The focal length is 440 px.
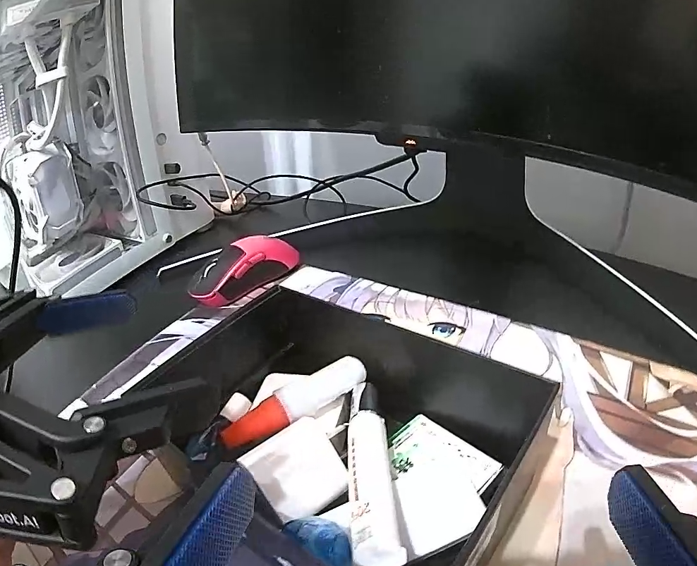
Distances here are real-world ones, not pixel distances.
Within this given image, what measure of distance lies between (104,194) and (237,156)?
0.244 meters

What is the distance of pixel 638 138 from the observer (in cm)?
21.5

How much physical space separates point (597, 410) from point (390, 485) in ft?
0.500

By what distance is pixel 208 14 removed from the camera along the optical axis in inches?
14.59

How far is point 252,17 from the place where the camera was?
0.343 meters

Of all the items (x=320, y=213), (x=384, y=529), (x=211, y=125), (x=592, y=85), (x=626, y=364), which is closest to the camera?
(x=384, y=529)

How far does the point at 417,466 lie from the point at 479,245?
30.4cm

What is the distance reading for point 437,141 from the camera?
0.992 feet

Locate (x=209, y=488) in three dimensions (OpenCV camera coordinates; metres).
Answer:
(-0.036, 0.048, 0.095)

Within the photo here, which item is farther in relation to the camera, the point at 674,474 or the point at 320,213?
the point at 320,213

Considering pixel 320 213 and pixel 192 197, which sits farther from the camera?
pixel 320 213

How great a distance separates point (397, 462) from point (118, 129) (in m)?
0.485

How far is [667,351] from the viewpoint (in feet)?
0.875

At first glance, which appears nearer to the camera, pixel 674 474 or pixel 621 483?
pixel 621 483

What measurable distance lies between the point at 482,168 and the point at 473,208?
0.049 meters

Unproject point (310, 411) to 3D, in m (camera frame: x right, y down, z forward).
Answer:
(-0.021, 0.067, 0.221)

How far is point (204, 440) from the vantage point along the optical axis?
217 mm

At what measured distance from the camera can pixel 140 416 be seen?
123mm

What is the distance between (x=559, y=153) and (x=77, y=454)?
0.295 m

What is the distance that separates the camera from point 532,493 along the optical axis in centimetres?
19.0

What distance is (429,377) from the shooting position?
21.0cm

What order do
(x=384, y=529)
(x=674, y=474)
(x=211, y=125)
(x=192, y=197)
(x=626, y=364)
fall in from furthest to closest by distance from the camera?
(x=192, y=197)
(x=211, y=125)
(x=626, y=364)
(x=674, y=474)
(x=384, y=529)

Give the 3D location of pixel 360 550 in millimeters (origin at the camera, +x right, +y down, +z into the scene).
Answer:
(1, 102, 144)
